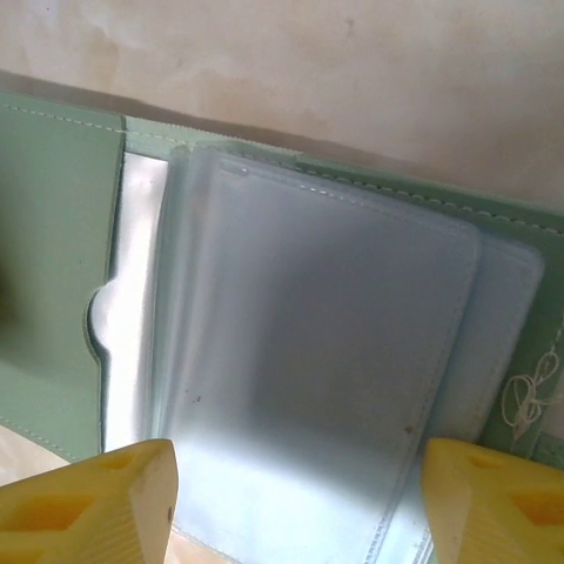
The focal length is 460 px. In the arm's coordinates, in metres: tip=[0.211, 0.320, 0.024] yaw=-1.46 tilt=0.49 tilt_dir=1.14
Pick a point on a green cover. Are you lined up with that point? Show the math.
Green cover: at (33, 270)
Where the gripper would land: (320, 436)
Offset right in the picture ≈ -0.084 m
Offset up in the picture ≈ 0.032 m
Picture right, in the arm's axes = (cos(yaw), sin(yaw)) = (cos(-1.46), sin(-1.46)) = (0.111, -0.994)
Picture up, in the arm's axes = (-sin(yaw), cos(yaw)) = (0.994, 0.111)
Move = offset right × picture right + offset up × picture up = -0.084 × (0.111, -0.994) + 0.032 × (0.994, 0.111) = (0.022, 0.087) m
New position = tip + move = (0.211, 0.320) + (0.022, 0.087) = (0.233, 0.407) m
Distance to move = √(0.022² + 0.087²) = 0.090 m
Lined up (within 0.02 m)? 0.090 ≥ 0.02, so no
